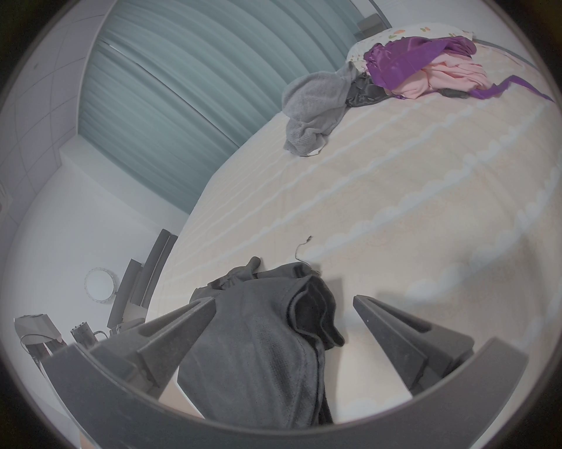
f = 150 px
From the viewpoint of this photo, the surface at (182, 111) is 1144 millimeters away.
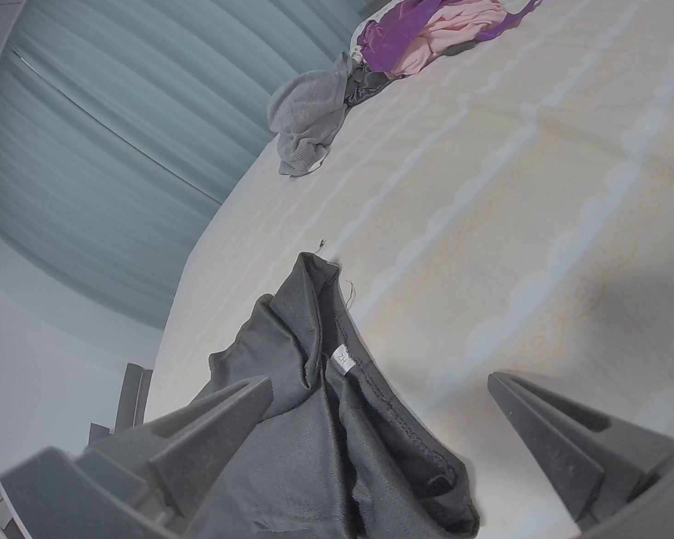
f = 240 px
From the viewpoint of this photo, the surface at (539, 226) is 95 millimeters away.
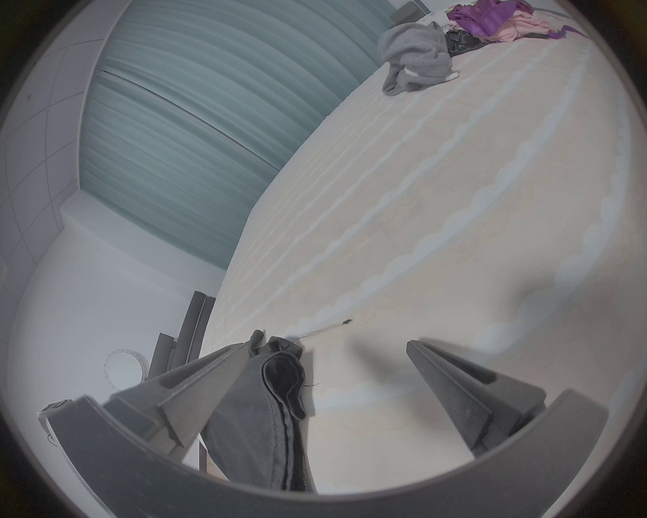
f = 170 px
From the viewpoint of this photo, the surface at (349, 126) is 403 millimeters away.
